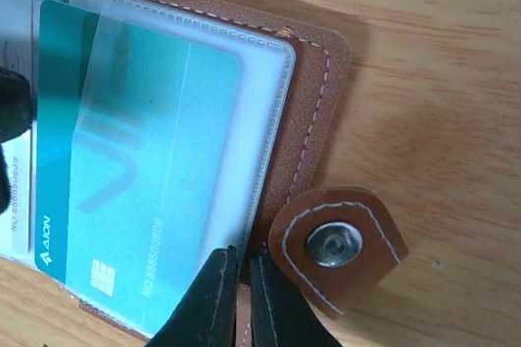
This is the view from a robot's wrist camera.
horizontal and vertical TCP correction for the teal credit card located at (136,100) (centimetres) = 2.6 left / 3.9 up
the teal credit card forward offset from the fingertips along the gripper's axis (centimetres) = 1.5
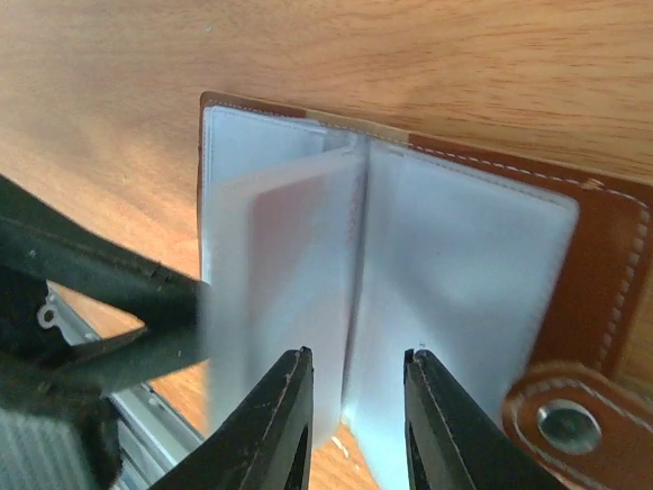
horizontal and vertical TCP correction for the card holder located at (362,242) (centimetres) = 0.1 right / 1.2 up
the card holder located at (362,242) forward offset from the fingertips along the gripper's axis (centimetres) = 3.6
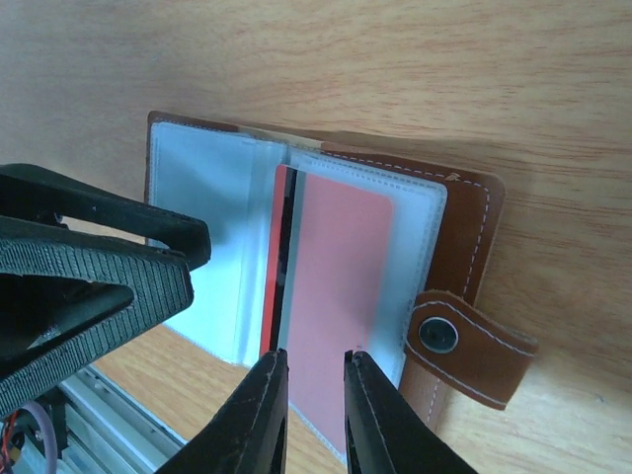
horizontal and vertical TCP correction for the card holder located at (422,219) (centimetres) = 2.9 right / 2.9 up
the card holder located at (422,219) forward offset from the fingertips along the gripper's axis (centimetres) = 2.6
